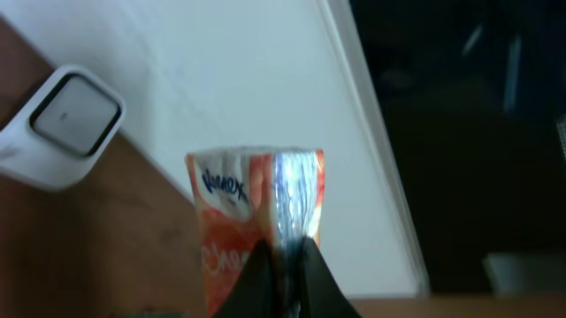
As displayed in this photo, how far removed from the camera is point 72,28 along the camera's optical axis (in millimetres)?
339

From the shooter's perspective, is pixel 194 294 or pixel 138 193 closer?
pixel 138 193

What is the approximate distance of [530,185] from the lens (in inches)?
20.73

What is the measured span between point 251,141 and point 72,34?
259mm

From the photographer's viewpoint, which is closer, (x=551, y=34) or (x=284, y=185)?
(x=284, y=185)

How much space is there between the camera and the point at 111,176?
0.428 m

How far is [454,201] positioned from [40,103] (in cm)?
68.6

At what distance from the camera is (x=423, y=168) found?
0.537 metres

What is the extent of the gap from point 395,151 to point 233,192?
1.563ft

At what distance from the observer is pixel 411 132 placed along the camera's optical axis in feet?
1.600

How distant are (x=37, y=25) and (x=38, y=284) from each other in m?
0.305

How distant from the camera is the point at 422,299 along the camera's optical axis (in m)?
0.739

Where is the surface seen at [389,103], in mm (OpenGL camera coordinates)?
(175, 87, -458)

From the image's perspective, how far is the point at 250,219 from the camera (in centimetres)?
9.5

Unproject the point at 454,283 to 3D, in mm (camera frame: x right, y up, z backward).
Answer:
(460, -334, -752)

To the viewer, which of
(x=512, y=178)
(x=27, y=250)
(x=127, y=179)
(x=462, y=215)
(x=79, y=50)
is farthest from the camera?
(x=462, y=215)

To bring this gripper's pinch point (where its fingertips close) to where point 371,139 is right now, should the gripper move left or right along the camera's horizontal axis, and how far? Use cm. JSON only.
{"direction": "right", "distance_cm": 12.6}

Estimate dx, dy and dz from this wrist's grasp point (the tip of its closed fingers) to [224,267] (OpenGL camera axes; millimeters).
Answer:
(-20, -6, -11)

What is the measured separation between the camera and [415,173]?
1.795 feet

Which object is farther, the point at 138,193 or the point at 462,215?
the point at 462,215

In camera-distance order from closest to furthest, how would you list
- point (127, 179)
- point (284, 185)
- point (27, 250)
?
point (284, 185)
point (27, 250)
point (127, 179)

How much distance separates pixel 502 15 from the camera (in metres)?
0.363

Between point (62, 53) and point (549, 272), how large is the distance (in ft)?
3.420

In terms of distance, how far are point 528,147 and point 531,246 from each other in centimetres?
29.6

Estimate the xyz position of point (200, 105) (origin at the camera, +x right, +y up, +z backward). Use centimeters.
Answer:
(-11.1, 7.3, -39.8)

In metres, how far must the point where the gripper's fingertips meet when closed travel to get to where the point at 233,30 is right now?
0.285

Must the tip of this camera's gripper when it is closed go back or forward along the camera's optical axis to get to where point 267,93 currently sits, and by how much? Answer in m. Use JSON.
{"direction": "forward", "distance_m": 0.273}
